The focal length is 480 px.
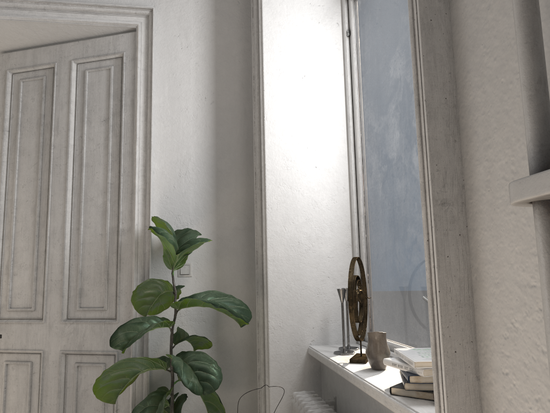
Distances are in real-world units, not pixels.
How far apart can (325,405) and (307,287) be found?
622 millimetres

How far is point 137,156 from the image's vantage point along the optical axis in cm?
278

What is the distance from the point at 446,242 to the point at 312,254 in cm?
191

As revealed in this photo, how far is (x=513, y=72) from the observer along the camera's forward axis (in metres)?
0.51

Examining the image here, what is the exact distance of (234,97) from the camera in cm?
293

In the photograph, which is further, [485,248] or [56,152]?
[56,152]

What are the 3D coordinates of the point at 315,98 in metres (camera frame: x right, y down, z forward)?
(0.22, -0.61, 2.62)

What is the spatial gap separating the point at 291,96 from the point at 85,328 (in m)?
1.76

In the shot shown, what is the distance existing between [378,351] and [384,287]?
1.73ft

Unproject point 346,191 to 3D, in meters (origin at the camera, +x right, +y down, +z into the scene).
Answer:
(0.38, -0.10, 2.57)

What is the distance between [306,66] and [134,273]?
151 cm

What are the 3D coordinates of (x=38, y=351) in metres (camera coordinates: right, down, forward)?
(-1.38, 0.82, 2.78)

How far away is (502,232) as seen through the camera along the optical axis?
0.53m

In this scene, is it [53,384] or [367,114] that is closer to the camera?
[367,114]

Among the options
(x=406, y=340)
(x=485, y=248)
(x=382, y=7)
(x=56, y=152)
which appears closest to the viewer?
(x=485, y=248)

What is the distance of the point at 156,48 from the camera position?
2903mm

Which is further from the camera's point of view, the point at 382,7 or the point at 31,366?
the point at 31,366

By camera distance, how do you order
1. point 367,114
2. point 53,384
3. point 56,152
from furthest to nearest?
point 56,152, point 53,384, point 367,114

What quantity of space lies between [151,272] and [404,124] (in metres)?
1.60

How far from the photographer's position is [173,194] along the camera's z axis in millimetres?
2791

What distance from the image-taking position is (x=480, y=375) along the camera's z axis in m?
0.57

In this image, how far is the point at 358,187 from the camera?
2520 mm

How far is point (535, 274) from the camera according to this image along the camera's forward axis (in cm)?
48
